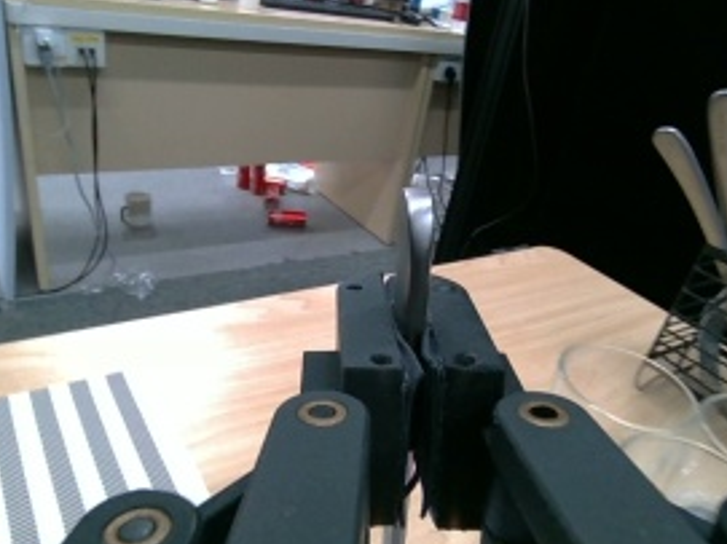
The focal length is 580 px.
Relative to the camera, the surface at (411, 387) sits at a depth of 87 millimetres.
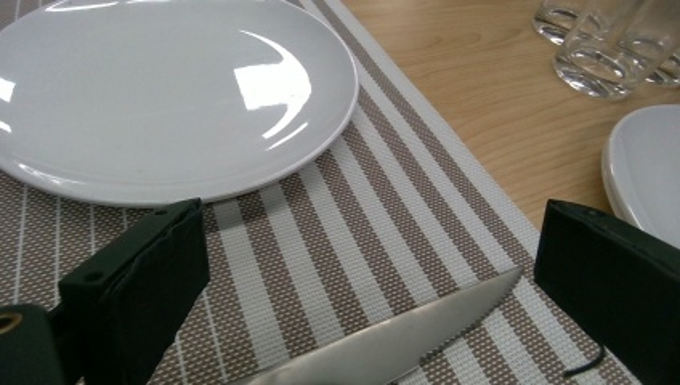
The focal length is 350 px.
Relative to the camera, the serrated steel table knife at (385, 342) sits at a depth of 135 millimetres.
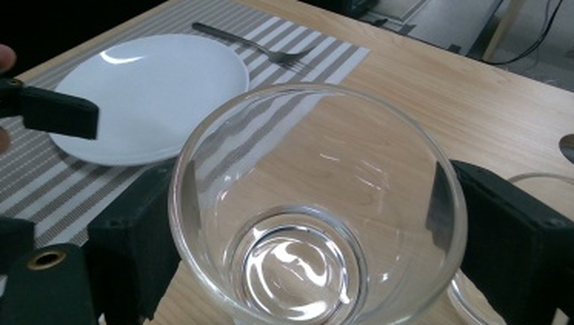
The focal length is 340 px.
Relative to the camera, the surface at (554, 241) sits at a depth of 64 millimetres.
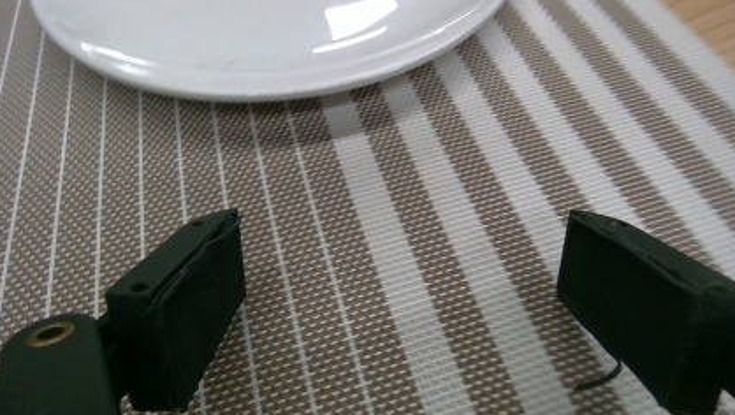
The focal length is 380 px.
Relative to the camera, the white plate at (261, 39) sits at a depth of 149 millimetres.
